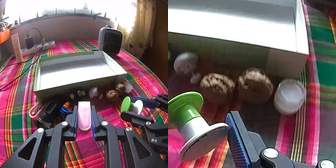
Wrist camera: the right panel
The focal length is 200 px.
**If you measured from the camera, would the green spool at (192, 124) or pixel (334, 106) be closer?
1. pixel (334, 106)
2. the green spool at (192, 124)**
2

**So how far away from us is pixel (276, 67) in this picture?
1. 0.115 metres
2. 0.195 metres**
2

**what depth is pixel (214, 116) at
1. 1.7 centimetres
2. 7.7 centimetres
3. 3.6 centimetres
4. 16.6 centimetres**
4

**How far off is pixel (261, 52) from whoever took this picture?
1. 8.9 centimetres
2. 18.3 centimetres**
2

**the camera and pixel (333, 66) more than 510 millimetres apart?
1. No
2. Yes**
1

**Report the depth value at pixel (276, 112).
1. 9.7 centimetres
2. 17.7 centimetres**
2

